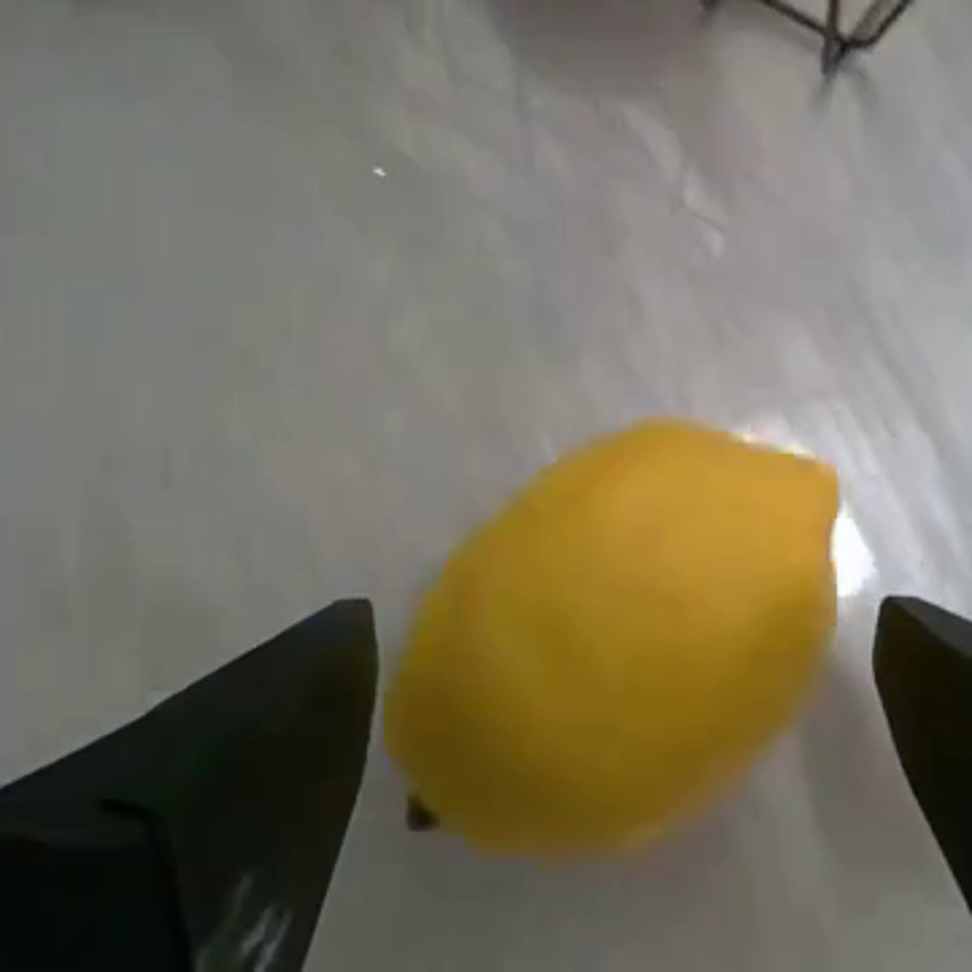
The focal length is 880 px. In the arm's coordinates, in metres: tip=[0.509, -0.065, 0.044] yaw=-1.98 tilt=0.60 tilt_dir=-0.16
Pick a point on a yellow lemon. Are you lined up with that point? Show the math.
Yellow lemon: pixel (622, 630)
Where the gripper would land if lowered straight down: (629, 639)
Error right in the image ≈ 0.000 m
Error up in the image ≈ 0.000 m
Image right, in the arm's axes = (cos(yaw), sin(yaw)) = (cos(-1.98), sin(-1.98)) = (-0.398, -0.917)
Image up, in the arm's axes = (-sin(yaw), cos(yaw)) = (0.917, -0.398)
Move = error right × image right + error up × image up = 0.000 × (-0.398, -0.917) + 0.000 × (0.917, -0.398) = (0.000, 0.000) m
Goal = tip + move = (0.509, -0.065) + (0.000, 0.000) = (0.509, -0.065) m
Distance to move = √(0.000² + 0.000²) = 0.000 m
Lined up (within 0.02 m)? 0.000 < 0.02, so yes
